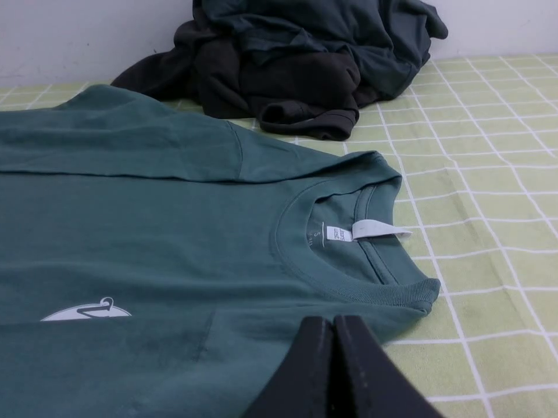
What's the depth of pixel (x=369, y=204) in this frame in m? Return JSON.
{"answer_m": 0.448}
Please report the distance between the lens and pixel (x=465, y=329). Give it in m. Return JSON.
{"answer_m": 0.321}
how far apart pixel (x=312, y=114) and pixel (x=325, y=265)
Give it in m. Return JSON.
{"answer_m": 0.238}
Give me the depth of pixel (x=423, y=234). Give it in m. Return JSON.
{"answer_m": 0.407}
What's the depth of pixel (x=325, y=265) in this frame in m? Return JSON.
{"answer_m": 0.384}
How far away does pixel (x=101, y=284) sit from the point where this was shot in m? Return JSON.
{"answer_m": 0.386}
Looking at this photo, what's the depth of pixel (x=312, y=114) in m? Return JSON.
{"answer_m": 0.573}
